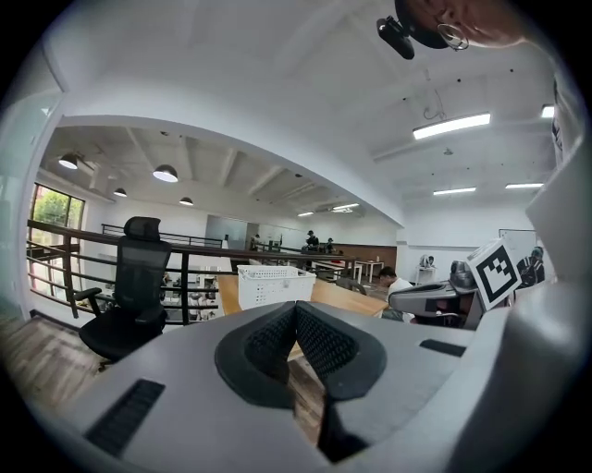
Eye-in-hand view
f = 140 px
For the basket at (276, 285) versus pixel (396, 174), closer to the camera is the basket at (276, 285).
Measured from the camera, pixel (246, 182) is 5.80m away.
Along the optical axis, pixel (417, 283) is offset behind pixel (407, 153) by 1.19m.
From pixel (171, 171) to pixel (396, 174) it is 5.64m.
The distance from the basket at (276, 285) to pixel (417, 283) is 5.48m.
